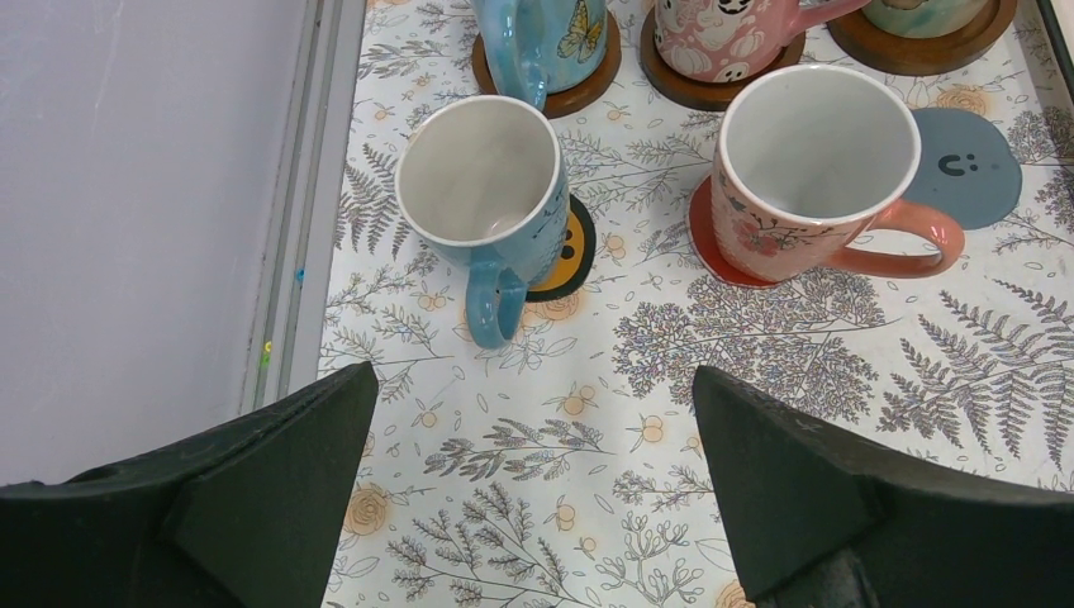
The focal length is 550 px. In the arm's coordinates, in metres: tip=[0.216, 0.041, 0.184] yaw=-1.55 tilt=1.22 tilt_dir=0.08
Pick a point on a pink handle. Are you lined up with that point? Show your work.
Pink handle: at (911, 218)
Going straight down, the gripper lands at: (588, 444)
Error right in the picture ≈ 0.153 m
Error up in the picture ≈ 0.085 m
Picture right, in the arm's axes = (cos(yaw), sin(yaw)) = (cos(-1.55), sin(-1.55)) = (0.021, -1.000)
Picture up, in the arm's axes = (-sin(yaw), cos(yaw)) = (1.000, 0.021)
Move = error right * picture right + error up * picture up = 0.153 * (0.021, -1.000) + 0.085 * (1.000, 0.021) = (0.088, -0.151) m
Goal = tip + move = (0.216, 0.041) + (0.088, -0.151) = (0.304, -0.110) m
Length of the move = sqrt(0.088^2 + (-0.151)^2) = 0.175 m
Lined up (within 0.02 m)? 0.175 >= 0.02, so no
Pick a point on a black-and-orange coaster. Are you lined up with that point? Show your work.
Black-and-orange coaster: at (569, 275)
Going straight down, the gripper lands at: (588, 444)
Error right in the picture ≈ -0.009 m
Error up in the picture ≈ 0.104 m
Picture right, in the arm's axes = (cos(yaw), sin(yaw)) = (cos(-1.55), sin(-1.55)) = (0.021, -1.000)
Picture up, in the arm's axes = (-sin(yaw), cos(yaw)) = (1.000, 0.021)
Move = error right * picture right + error up * picture up = -0.009 * (0.021, -1.000) + 0.104 * (1.000, 0.021) = (0.104, 0.011) m
Goal = tip + move = (0.216, 0.041) + (0.104, 0.011) = (0.320, 0.052) m
Length of the move = sqrt(0.104^2 + 0.011^2) = 0.105 m
Lined up (within 0.02 m)? 0.105 >= 0.02, so no
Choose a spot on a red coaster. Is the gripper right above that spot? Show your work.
Red coaster: at (699, 218)
Going straight down, the gripper lands at: (588, 444)
Error right in the picture ≈ 0.075 m
Error up in the picture ≈ 0.136 m
Picture right, in the arm's axes = (cos(yaw), sin(yaw)) = (cos(-1.55), sin(-1.55)) = (0.021, -1.000)
Picture up, in the arm's axes = (-sin(yaw), cos(yaw)) = (1.000, 0.021)
Move = error right * picture right + error up * picture up = 0.075 * (0.021, -1.000) + 0.136 * (1.000, 0.021) = (0.138, -0.072) m
Goal = tip + move = (0.216, 0.041) + (0.138, -0.072) = (0.354, -0.031) m
Length of the move = sqrt(0.138^2 + (-0.072)^2) = 0.156 m
Lined up (within 0.02 m)? 0.156 >= 0.02, so no
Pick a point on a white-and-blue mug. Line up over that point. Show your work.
White-and-blue mug: at (483, 195)
Going straight down, the gripper lands at: (588, 444)
Error right in the picture ≈ -0.058 m
Error up in the picture ≈ 0.148 m
Picture right, in the arm's axes = (cos(yaw), sin(yaw)) = (cos(-1.55), sin(-1.55)) = (0.021, -1.000)
Picture up, in the arm's axes = (-sin(yaw), cos(yaw)) = (1.000, 0.021)
Move = error right * picture right + error up * picture up = -0.058 * (0.021, -1.000) + 0.148 * (1.000, 0.021) = (0.147, 0.061) m
Goal = tip + move = (0.216, 0.041) + (0.147, 0.061) = (0.363, 0.102) m
Length of the move = sqrt(0.147^2 + 0.061^2) = 0.159 m
Lined up to begin with (within 0.02 m)? 0.159 >= 0.02, so no
